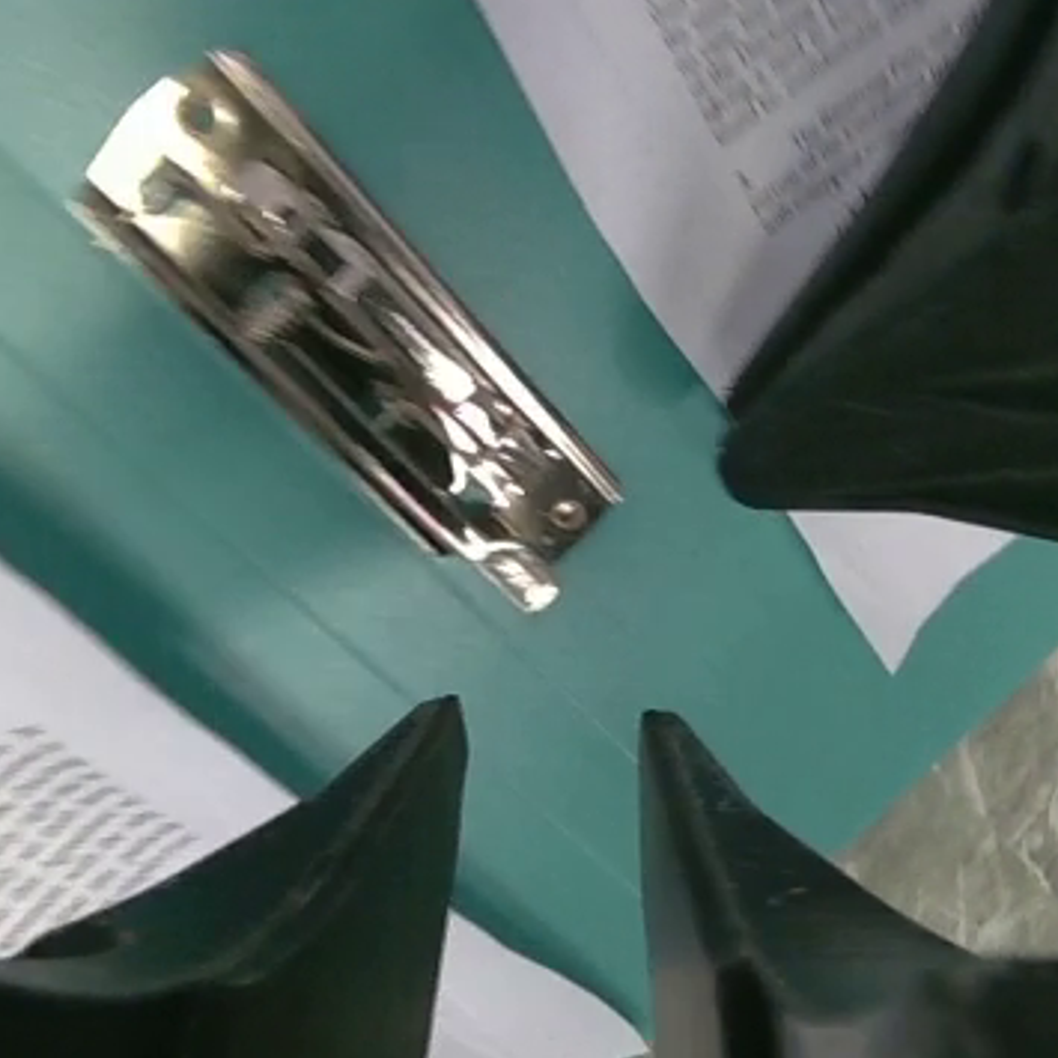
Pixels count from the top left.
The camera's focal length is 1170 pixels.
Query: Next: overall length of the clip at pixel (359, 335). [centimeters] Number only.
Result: 10.1
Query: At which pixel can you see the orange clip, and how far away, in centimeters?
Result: No orange clip in view.
